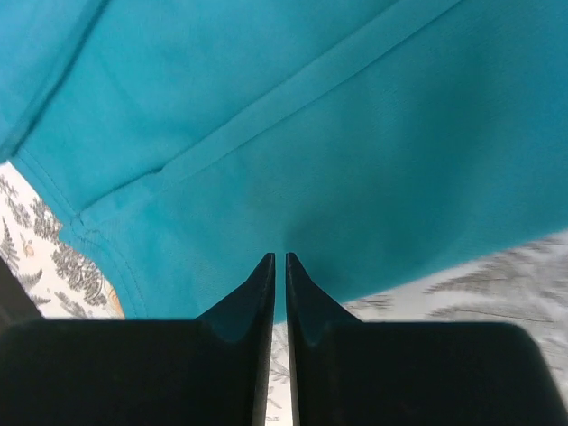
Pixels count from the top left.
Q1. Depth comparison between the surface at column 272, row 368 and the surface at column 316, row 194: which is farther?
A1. The surface at column 272, row 368

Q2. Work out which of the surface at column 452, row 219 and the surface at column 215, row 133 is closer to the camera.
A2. The surface at column 452, row 219

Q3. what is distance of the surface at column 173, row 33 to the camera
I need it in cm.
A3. 14.0 cm

